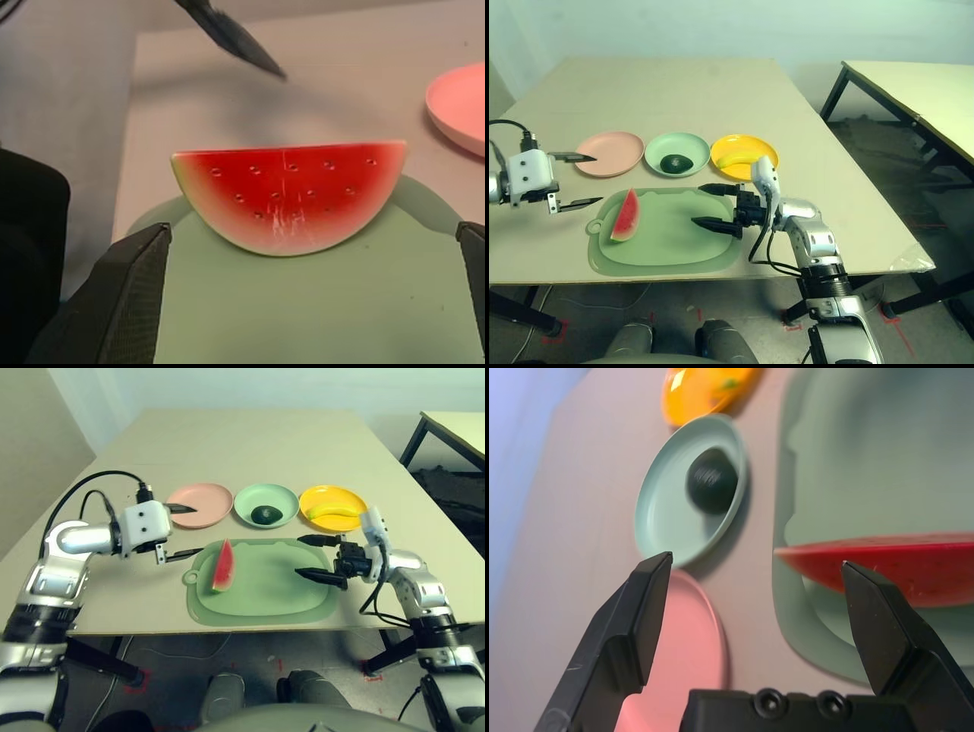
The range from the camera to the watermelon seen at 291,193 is 11.7 inches.
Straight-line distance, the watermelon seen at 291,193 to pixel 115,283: 8.1 inches.
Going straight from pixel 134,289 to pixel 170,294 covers 7.3 inches.
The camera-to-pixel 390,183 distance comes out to 11.8 inches.
